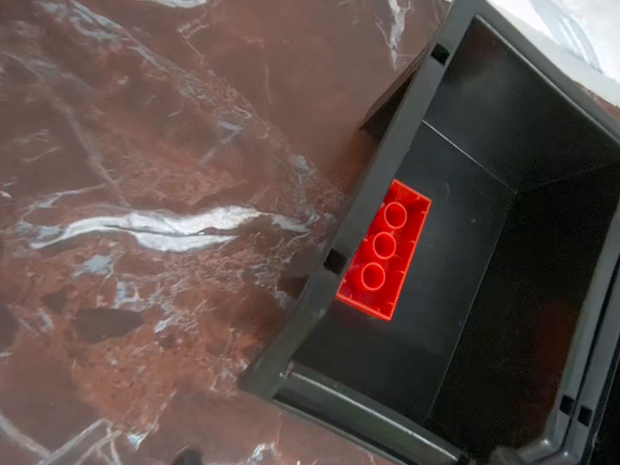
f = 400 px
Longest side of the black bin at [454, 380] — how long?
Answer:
approximately 18.0cm
